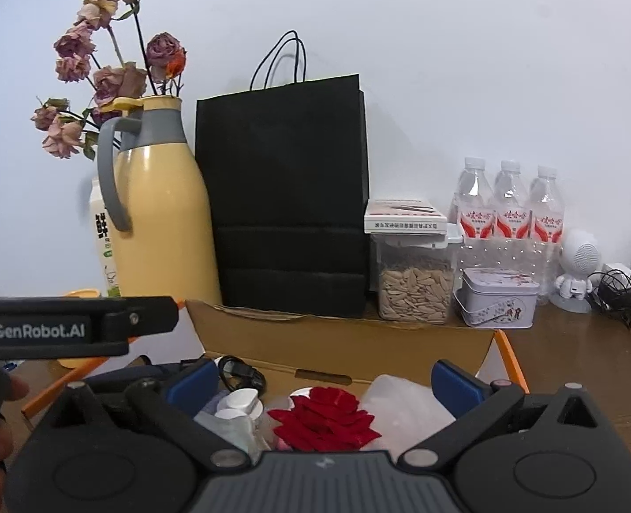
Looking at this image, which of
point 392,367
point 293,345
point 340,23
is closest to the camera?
point 392,367

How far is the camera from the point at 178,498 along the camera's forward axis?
39mm

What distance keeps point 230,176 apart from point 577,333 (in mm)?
553

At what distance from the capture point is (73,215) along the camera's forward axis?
686mm

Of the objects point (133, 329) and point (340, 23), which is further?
point (340, 23)

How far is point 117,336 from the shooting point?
0.113m

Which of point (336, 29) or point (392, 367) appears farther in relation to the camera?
point (336, 29)

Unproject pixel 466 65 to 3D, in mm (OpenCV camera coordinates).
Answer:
(240, -318, 428)

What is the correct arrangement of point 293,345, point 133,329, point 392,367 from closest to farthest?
point 133,329 < point 392,367 < point 293,345

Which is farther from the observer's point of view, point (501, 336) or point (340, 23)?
point (340, 23)

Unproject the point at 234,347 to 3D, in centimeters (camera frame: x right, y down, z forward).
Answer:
(-8.9, 9.8, 34.0)

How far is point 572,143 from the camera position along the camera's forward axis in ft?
1.351

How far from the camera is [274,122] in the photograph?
1.381 feet

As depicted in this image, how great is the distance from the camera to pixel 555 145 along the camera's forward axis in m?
0.422

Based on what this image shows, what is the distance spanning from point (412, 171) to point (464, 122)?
12.2 cm

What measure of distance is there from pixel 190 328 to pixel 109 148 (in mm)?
215

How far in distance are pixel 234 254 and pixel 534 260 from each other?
464mm

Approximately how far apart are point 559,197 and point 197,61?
2.216ft

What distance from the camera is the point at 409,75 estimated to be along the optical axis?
0.457 metres

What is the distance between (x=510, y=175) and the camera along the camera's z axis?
434 mm

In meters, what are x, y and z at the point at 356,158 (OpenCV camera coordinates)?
(0.050, -0.121, 0.392)

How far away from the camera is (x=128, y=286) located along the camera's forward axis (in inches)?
13.79

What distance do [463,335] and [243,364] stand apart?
211mm
